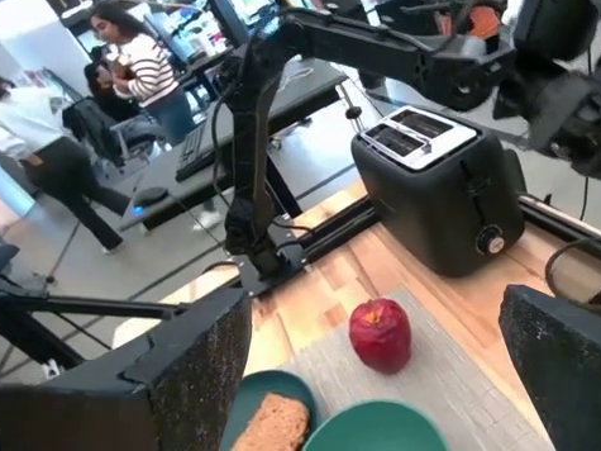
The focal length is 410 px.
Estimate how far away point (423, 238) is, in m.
0.547
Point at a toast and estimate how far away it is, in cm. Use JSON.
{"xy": [276, 431], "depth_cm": 47.9}
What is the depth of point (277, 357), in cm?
59.9
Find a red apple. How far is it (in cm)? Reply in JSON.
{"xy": [377, 323], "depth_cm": 46.1}
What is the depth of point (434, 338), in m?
0.511
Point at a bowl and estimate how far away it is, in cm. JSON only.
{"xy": [380, 425], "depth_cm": 39.9}
